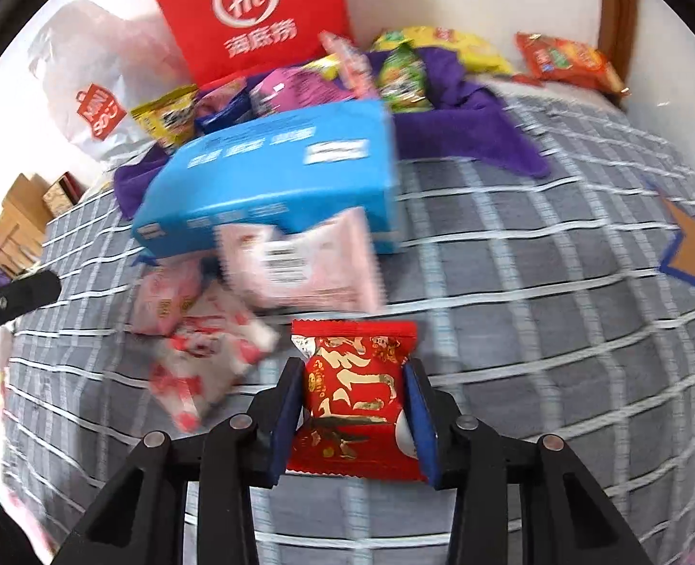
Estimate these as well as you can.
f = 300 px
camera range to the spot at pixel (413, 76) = 20.2 cm
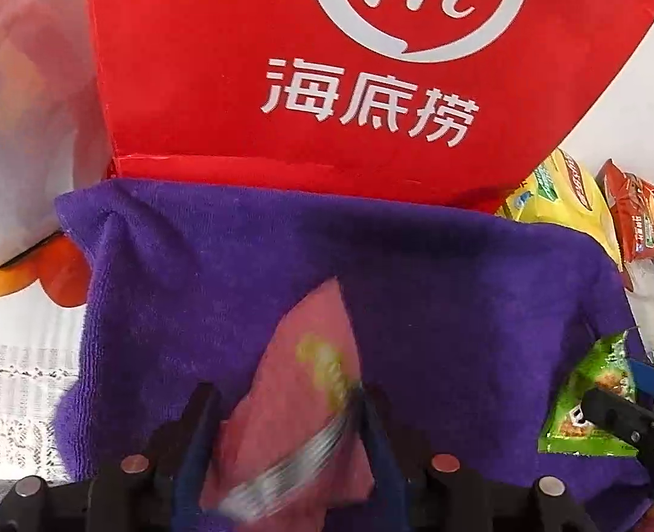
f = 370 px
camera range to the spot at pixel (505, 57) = 12.6 cm
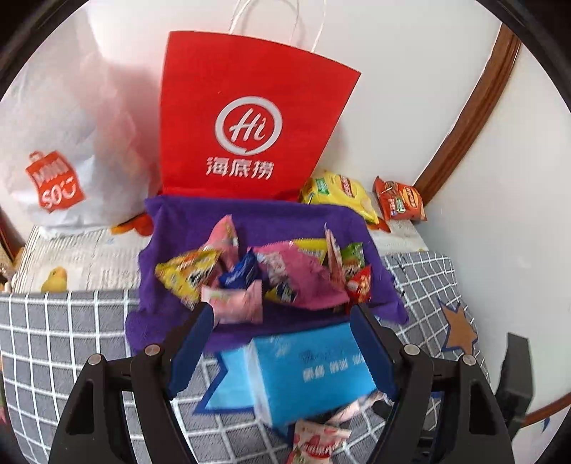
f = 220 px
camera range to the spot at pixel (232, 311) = 21.7 cm
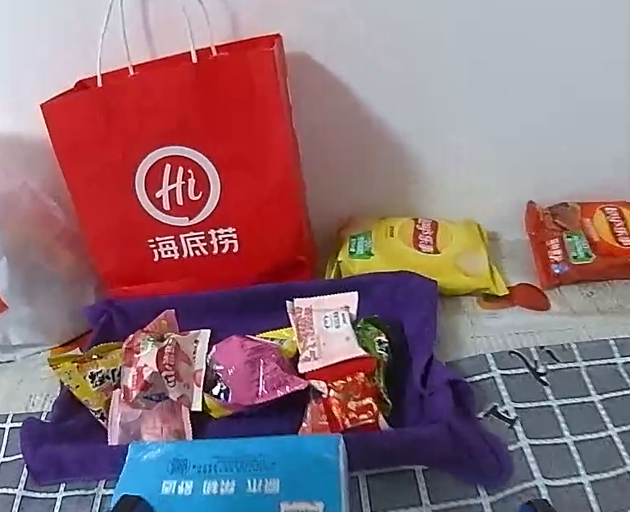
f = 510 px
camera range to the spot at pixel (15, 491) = 34.7 cm
